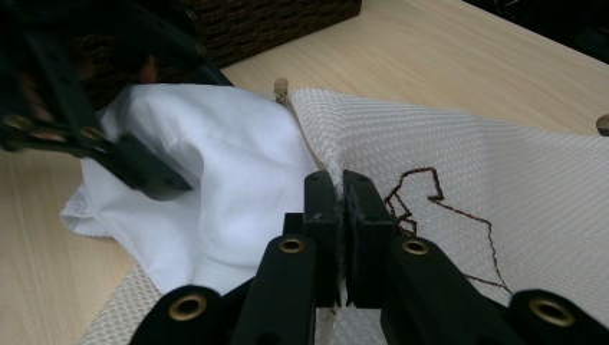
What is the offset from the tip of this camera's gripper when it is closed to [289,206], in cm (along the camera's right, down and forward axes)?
(-1.4, 0.6, 0.4)

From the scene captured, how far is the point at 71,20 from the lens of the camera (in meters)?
0.147

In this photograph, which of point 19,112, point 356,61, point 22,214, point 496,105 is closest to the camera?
point 19,112

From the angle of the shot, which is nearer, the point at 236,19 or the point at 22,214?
the point at 22,214

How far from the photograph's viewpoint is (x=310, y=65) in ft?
1.078

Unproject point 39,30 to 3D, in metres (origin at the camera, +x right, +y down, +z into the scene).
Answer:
(-0.109, -0.059, 0.128)

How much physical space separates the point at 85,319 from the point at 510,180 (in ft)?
0.972

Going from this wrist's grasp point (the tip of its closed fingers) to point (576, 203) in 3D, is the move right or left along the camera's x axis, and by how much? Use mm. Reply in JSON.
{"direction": "right", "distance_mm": 184}

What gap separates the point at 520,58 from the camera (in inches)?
12.73

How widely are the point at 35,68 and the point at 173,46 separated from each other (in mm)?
63

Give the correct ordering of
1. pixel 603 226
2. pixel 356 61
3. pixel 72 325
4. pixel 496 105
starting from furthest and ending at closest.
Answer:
1. pixel 356 61
2. pixel 496 105
3. pixel 603 226
4. pixel 72 325

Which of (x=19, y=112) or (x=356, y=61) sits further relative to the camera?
(x=356, y=61)

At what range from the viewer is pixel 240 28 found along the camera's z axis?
311 mm

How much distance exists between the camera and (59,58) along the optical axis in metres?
0.130

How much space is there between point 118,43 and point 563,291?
298 mm

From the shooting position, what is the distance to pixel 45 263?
207mm

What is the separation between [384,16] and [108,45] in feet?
0.999

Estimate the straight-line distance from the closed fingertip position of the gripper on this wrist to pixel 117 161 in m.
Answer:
0.084

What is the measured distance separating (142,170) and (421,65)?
0.960ft

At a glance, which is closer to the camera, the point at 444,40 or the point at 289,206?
the point at 289,206

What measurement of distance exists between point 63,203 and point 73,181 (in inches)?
0.79

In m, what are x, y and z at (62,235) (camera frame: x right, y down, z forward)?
(-0.172, 0.045, 0.220)

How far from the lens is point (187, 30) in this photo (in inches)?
7.25

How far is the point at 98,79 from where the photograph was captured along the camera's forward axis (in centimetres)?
27.2

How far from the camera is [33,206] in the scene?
0.235 m

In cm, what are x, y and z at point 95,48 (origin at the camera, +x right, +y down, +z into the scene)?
(-17.1, -10.2, 25.4)

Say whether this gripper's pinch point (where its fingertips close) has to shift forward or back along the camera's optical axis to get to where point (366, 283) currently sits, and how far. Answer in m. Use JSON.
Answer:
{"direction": "back", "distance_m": 0.035}
